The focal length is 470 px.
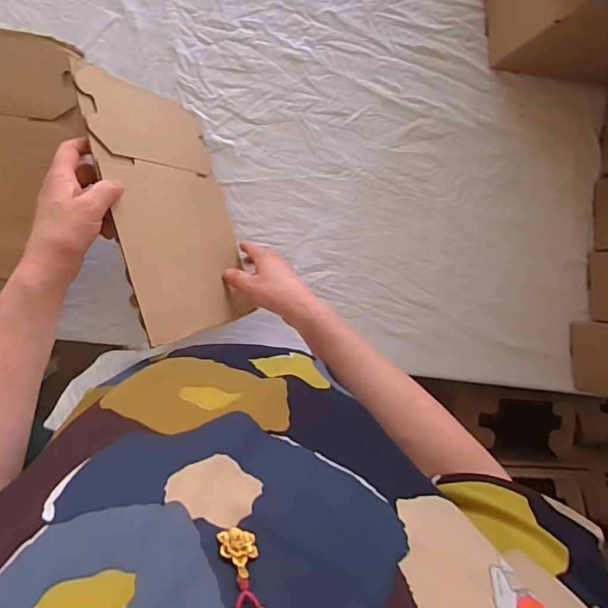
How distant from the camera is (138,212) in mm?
448

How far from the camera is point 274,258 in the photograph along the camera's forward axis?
0.549 metres

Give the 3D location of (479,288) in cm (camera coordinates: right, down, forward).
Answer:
(25.7, -2.9, 76.1)

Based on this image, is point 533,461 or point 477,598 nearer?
point 477,598

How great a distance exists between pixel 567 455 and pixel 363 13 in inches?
31.69

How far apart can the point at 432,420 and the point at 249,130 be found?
452 mm

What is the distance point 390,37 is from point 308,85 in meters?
0.146

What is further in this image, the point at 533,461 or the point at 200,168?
the point at 533,461

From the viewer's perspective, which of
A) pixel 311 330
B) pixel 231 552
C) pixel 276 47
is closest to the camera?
pixel 231 552

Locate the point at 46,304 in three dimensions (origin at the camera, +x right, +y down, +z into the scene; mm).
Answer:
(-212, 0, 358)

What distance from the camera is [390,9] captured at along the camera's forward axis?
2.279 ft

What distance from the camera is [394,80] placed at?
0.704 metres

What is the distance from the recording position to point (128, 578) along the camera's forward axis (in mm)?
186

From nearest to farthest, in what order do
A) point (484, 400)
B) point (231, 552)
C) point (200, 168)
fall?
point (231, 552) < point (200, 168) < point (484, 400)

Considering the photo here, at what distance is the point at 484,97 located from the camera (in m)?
0.740

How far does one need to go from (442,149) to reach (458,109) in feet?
0.223

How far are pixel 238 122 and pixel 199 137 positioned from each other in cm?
6.7

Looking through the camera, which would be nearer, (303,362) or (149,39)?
(303,362)

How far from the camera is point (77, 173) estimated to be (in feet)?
1.317

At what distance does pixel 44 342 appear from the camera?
1.198ft

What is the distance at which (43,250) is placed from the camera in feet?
1.158

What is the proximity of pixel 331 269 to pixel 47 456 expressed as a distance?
485mm

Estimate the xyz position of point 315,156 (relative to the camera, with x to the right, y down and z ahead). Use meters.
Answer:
(0.012, -0.218, 0.679)
